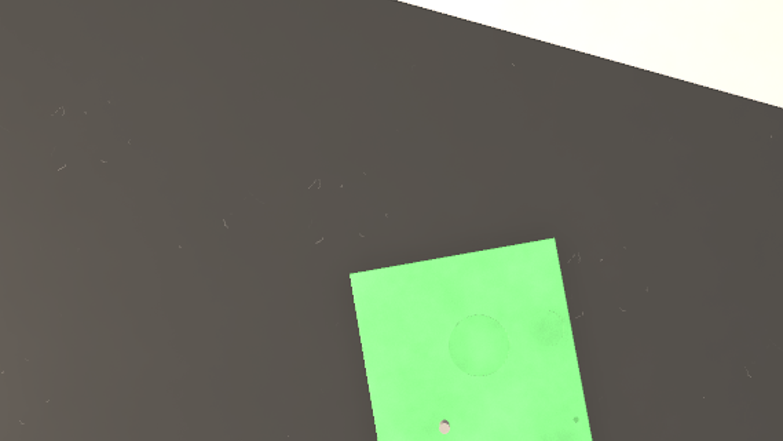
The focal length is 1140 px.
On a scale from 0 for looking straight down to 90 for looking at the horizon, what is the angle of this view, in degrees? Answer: around 7 deg
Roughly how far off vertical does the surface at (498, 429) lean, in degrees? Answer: around 90 deg
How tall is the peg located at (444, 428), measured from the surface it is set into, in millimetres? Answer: around 43 millimetres
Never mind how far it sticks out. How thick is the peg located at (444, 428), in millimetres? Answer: around 7 millimetres
